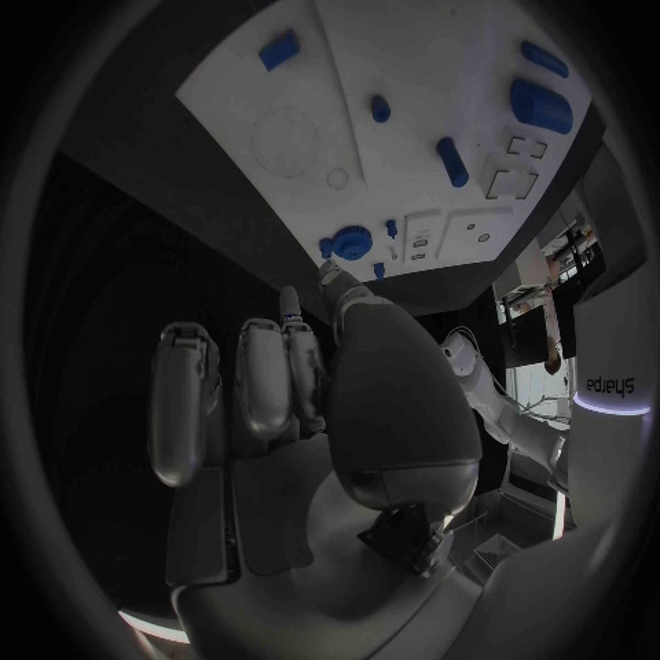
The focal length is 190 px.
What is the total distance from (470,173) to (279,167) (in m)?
0.212

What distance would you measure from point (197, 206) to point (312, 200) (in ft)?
0.478

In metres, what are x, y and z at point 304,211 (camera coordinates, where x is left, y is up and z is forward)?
(0.027, 0.117, 0.209)

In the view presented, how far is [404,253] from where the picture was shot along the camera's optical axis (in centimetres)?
29.0

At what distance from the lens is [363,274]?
0.372 metres

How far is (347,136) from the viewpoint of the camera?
129 millimetres

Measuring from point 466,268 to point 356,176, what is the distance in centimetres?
34.4

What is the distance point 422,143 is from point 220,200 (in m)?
0.219

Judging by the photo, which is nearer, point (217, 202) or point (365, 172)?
point (365, 172)

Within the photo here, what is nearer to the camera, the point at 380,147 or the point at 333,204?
the point at 380,147

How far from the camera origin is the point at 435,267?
34.5 cm

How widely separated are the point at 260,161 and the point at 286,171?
27mm

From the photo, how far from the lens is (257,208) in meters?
0.199

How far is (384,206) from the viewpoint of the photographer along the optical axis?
0.681 feet

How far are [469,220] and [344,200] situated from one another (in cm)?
18.6

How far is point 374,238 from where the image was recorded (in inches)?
10.54

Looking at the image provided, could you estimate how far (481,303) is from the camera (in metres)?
1.291

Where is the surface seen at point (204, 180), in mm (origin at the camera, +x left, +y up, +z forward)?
(133, 129, 149)

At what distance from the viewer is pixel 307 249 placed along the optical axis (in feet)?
0.928

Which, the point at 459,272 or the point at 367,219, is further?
the point at 459,272

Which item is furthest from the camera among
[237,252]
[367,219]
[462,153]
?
[237,252]

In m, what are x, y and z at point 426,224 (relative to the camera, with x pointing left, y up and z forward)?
(-0.142, 0.118, 0.222)

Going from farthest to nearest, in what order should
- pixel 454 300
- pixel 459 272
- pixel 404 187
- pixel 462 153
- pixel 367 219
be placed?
pixel 454 300 > pixel 459 272 > pixel 367 219 > pixel 404 187 > pixel 462 153
